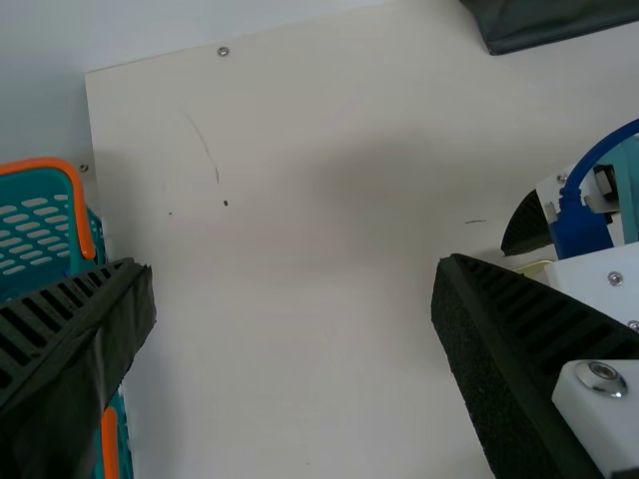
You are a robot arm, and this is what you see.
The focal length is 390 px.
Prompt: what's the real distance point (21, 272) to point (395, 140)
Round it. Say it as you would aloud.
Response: Twenty inches.

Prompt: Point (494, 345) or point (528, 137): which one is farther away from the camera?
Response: Point (528, 137).

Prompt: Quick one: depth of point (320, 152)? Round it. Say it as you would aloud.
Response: Seventeen inches.

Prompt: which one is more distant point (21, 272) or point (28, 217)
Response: Point (21, 272).

